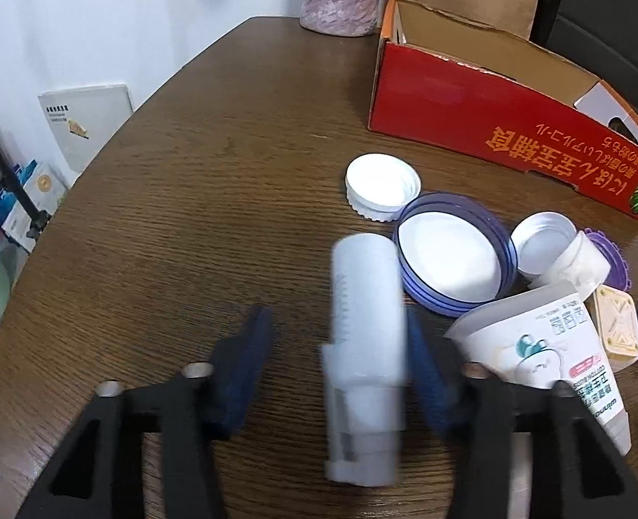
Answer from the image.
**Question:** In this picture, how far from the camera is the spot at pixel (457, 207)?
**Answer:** ~162 mm

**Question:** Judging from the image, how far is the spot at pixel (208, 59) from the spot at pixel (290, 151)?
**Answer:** ~197 mm

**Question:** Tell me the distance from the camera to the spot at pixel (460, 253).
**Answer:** ~154 mm

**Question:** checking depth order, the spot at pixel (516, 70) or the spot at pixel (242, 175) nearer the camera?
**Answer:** The spot at pixel (242, 175)

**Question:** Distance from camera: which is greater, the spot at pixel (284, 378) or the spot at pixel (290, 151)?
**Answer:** The spot at pixel (290, 151)

